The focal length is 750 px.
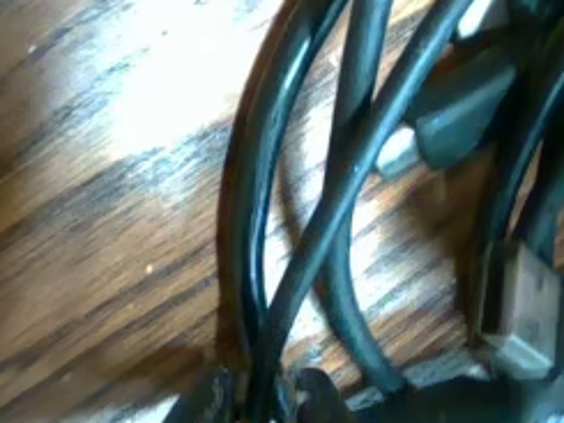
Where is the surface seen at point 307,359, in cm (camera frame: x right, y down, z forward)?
(0.4, 2.1, 11.1)

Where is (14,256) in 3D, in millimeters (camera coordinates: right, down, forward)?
(-31, 5, 87)

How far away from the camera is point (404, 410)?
0.109 meters

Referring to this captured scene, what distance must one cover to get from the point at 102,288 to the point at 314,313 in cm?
3.1

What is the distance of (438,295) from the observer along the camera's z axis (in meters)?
0.117

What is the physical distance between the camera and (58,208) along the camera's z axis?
8.7cm

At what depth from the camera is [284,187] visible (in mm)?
98

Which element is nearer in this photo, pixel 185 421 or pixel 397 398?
pixel 185 421

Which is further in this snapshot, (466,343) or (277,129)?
(466,343)

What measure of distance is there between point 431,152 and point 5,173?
0.053 m

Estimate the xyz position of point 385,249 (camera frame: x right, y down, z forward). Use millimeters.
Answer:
(15, 5, 109)

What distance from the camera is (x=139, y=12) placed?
8.2 cm

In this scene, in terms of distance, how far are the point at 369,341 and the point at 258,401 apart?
0.062ft

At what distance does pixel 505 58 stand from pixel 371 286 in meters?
0.037

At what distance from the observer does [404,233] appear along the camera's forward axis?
4.30 inches

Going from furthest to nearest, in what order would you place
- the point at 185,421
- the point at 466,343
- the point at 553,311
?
the point at 466,343
the point at 553,311
the point at 185,421

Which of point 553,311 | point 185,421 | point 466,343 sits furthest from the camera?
point 466,343

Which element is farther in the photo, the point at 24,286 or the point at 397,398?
the point at 397,398

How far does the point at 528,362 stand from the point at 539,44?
41 mm

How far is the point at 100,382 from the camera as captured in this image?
3.87 inches

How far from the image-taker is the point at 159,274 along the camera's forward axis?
0.096 metres

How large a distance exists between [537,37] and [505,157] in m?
0.016

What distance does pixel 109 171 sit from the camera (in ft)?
0.288
